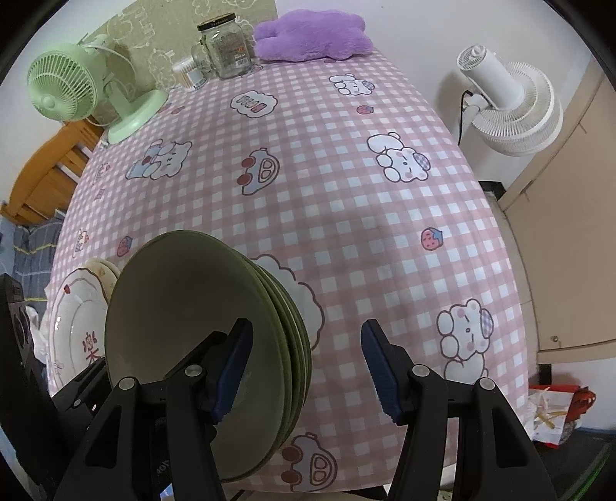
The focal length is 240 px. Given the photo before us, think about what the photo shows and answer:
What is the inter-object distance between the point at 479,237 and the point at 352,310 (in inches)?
5.99

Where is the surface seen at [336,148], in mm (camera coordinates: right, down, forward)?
(34, -131, 245)

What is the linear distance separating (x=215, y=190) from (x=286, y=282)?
5.41 inches

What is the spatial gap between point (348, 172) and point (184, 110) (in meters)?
0.334

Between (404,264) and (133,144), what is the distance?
1.611ft

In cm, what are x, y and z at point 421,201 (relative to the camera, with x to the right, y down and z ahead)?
(11.6, -6.3, 21.3)

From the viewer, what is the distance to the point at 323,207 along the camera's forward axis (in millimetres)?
222

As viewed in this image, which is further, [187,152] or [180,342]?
[187,152]

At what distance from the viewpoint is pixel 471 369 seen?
157mm

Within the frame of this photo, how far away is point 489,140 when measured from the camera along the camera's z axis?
381 millimetres

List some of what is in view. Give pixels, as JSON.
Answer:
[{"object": "white fan", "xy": [512, 111]}, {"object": "wooden bedframe", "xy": [41, 177]}]

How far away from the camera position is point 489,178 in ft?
2.921

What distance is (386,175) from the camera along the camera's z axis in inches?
8.91

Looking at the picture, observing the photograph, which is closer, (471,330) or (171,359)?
(171,359)

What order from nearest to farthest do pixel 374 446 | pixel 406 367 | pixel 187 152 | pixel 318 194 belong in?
pixel 406 367 → pixel 374 446 → pixel 318 194 → pixel 187 152

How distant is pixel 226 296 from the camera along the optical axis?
137 mm

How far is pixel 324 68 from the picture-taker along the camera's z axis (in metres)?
0.319

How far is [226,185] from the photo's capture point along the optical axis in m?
0.245
